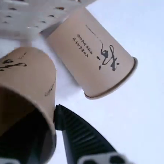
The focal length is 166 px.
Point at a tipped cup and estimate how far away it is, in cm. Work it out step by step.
Pixel: (90, 55)
Edge pixels: (59, 25), (118, 86)
Apparent size = √((118 - 59)² + (86 - 25)²) = 85 px
Physical size ≈ 8.5 cm
Distance from the camera = focal length · physical size / apparent size = 166 · 8.5 / 85 = 16.6 cm
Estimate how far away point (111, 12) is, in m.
0.241
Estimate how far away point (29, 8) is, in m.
0.103
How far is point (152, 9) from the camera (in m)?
0.281
